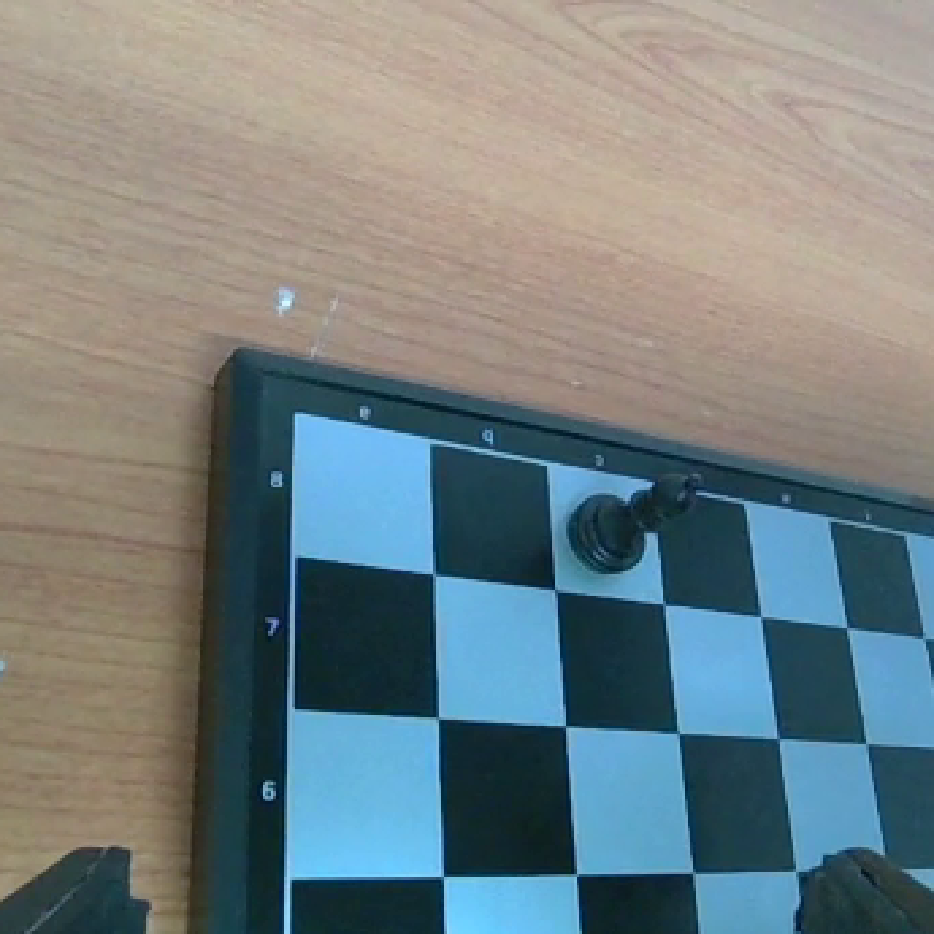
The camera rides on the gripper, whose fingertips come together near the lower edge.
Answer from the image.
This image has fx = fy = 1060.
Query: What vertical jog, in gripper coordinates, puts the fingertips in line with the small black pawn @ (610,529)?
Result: Down: 0.031 meters.
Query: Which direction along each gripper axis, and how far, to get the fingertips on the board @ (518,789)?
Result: Right: 0.010 meters; down: 0.071 meters; forward: 0.109 meters.
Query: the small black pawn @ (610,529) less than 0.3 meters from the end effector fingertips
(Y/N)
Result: Y.
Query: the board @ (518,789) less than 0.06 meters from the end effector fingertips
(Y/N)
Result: N.
